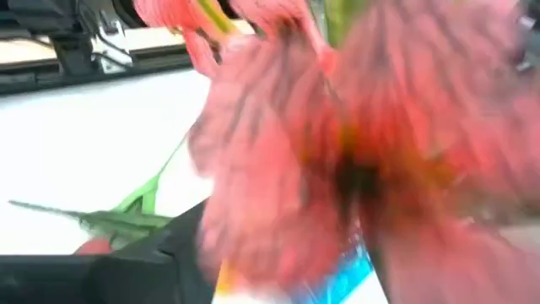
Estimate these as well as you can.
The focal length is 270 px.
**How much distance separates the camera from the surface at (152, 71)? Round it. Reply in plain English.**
52 cm, roughly.

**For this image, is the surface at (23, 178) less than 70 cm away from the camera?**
yes

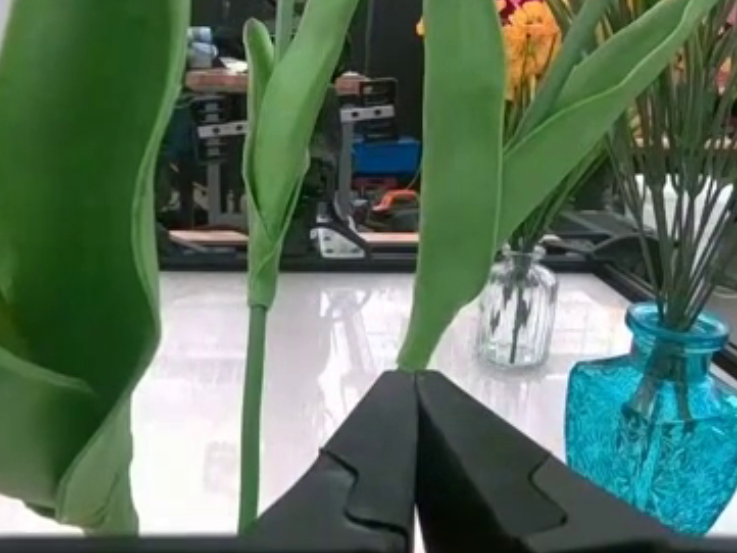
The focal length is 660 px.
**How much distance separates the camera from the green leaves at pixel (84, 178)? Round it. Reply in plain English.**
7 cm, roughly.

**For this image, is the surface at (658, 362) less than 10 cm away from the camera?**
no

